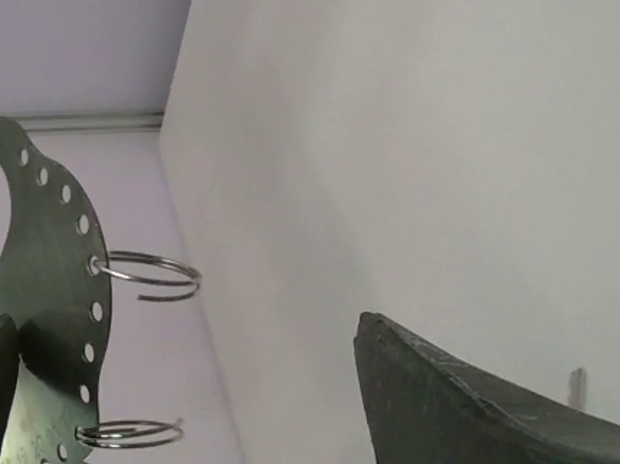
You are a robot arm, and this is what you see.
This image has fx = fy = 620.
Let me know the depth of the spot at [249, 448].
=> ~78.8 centimetres
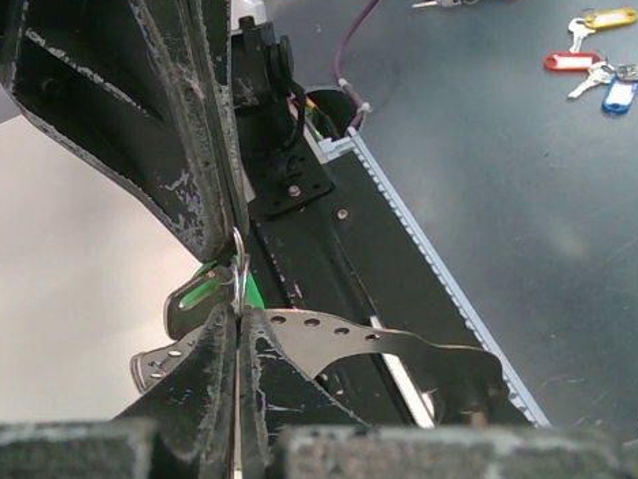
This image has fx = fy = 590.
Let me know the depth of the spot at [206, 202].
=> ~14.5 centimetres
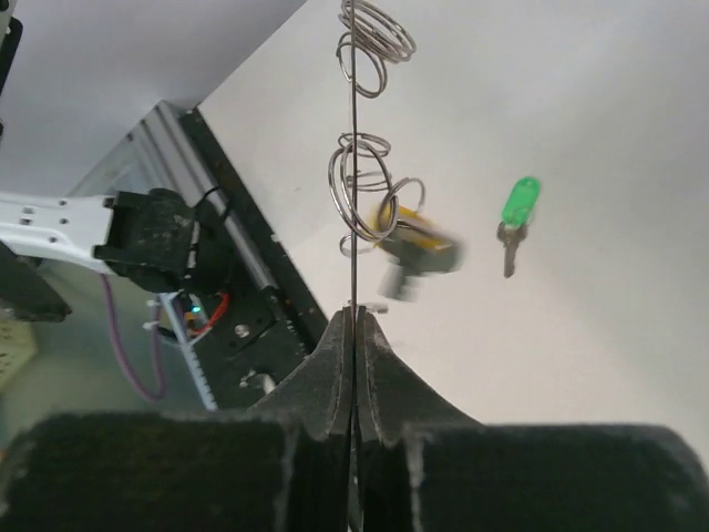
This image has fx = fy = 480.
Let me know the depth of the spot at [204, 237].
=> ~50.3 centimetres
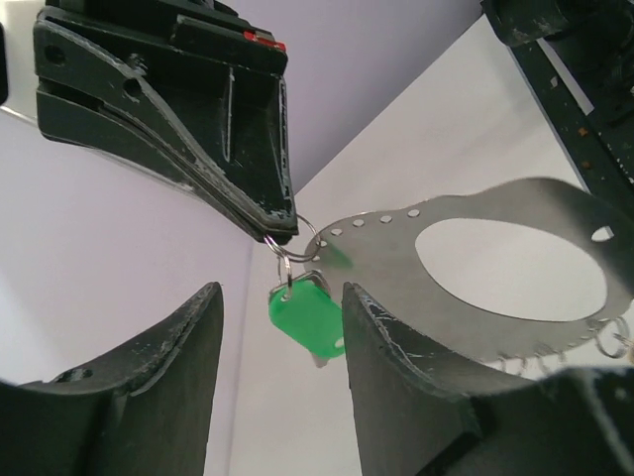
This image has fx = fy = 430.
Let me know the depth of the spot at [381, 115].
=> ~81.9 centimetres
